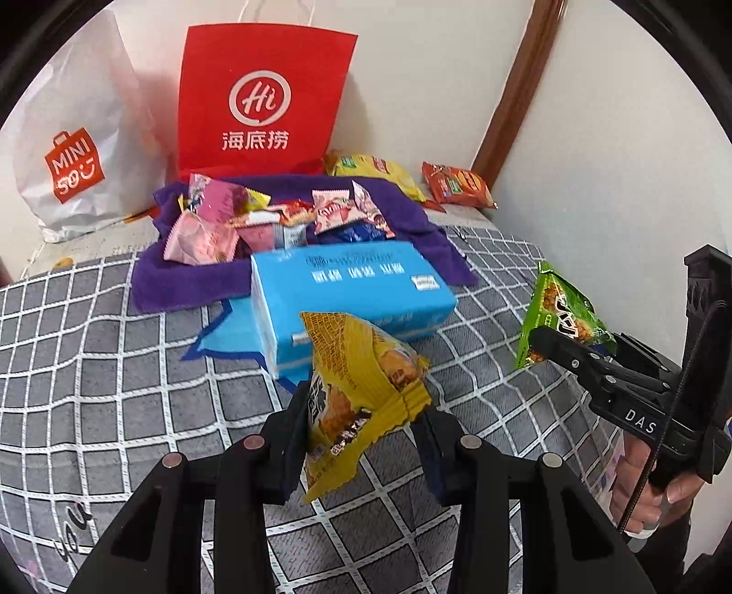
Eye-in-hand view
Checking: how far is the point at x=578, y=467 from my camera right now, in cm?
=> 19.7 centimetres.
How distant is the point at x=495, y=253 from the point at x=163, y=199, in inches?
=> 20.4 inches.
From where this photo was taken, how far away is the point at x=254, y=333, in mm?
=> 223 millimetres.
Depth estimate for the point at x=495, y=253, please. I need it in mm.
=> 438 millimetres.
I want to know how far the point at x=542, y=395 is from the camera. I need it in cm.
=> 24.6 centimetres.
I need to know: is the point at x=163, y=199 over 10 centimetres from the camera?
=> Yes.
